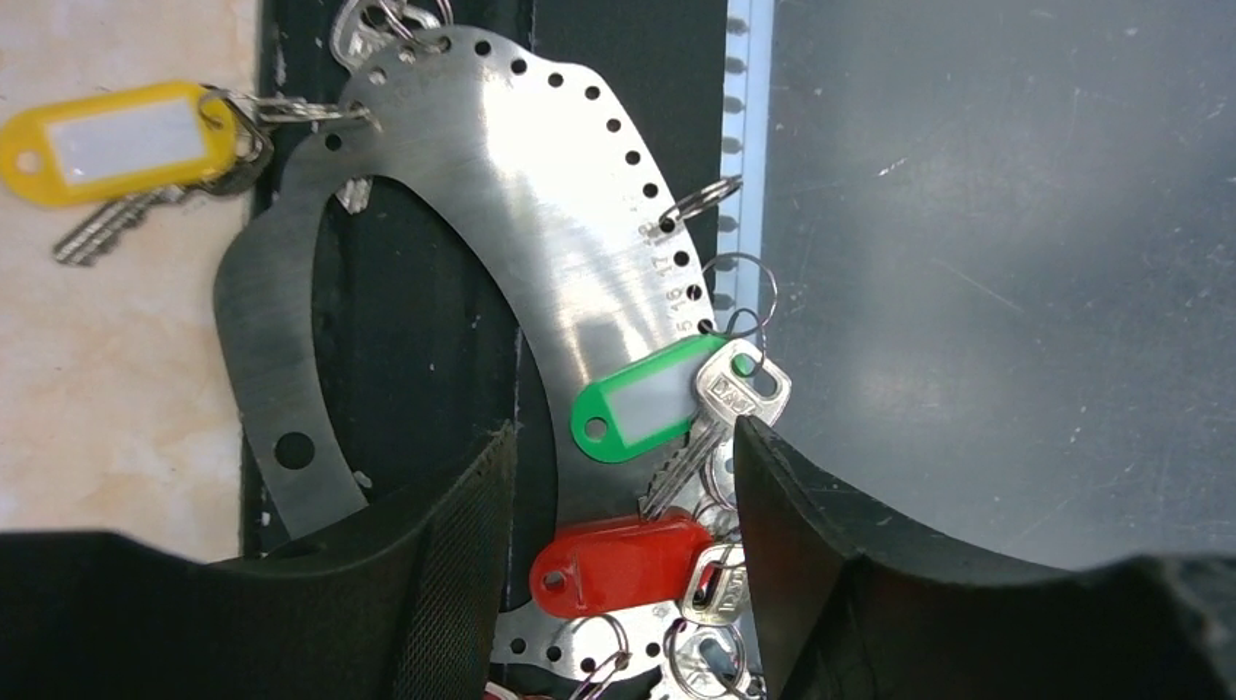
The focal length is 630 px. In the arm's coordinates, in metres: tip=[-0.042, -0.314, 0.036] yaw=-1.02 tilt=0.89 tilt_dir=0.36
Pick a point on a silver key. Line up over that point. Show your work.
Silver key: pixel (714, 390)
Where the gripper would land: (614, 424)
Gap right in the image ≈ 0.027 m
Gap up in the image ≈ 0.009 m
Image right, in the arm's axes = (cos(yaw), sin(yaw)) = (cos(-1.02), sin(-1.02)) = (0.523, -0.852)
Image up, in the arm's axes = (-sin(yaw), cos(yaw)) = (0.852, 0.523)
Move = gap right · image right + gap up · image up = 0.027 · (0.523, -0.852) + 0.009 · (0.852, 0.523) = (0.022, -0.018) m
New position = tip + move = (-0.042, -0.314) + (0.022, -0.018) = (-0.020, -0.332) m
Distance to move = √(0.022² + (-0.018)²) = 0.028 m
Lined up before moving (within 0.02 m)? 0.028 ≥ 0.02, so no
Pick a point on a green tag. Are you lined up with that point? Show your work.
Green tag: pixel (633, 409)
Where the gripper would land: (614, 424)
Gap right in the image ≈ 0.005 m
Gap up in the image ≈ 0.004 m
Image right, in the arm's axes = (cos(yaw), sin(yaw)) = (cos(-1.02), sin(-1.02)) = (0.523, -0.852)
Image up, in the arm's axes = (-sin(yaw), cos(yaw)) = (0.852, 0.523)
Move = gap right · image right + gap up · image up = 0.005 · (0.523, -0.852) + 0.004 · (0.852, 0.523) = (0.006, -0.002) m
New position = tip + move = (-0.042, -0.314) + (0.006, -0.002) = (-0.036, -0.316) m
Distance to move = √(0.006² + (-0.002)²) = 0.006 m
Lined up (within 0.02 m)? 0.006 < 0.02, so yes
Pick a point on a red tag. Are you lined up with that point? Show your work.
Red tag: pixel (615, 562)
Where the gripper would land: (614, 424)
Gap right in the image ≈ 0.000 m
Gap up in the image ≈ -0.036 m
Image right, in the arm's axes = (cos(yaw), sin(yaw)) = (cos(-1.02), sin(-1.02)) = (0.523, -0.852)
Image up, in the arm's axes = (-sin(yaw), cos(yaw)) = (0.852, 0.523)
Move = gap right · image right + gap up · image up = 0.000 · (0.523, -0.852) + (-0.036) · (0.852, 0.523) = (-0.031, -0.019) m
New position = tip + move = (-0.042, -0.314) + (-0.031, -0.019) = (-0.073, -0.333) m
Distance to move = √((-0.031)² + (-0.019)²) = 0.036 m
Lined up (within 0.02 m)? 0.036 ≥ 0.02, so no
